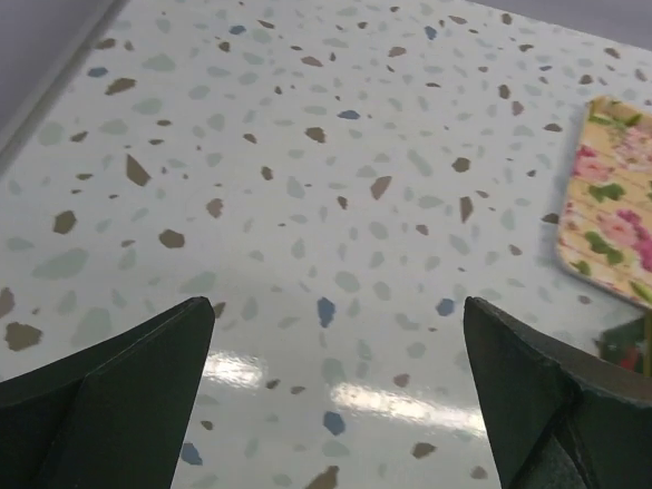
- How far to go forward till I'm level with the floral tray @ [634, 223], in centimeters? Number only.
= 18
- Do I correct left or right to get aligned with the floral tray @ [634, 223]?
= right
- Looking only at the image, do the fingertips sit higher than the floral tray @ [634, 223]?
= no
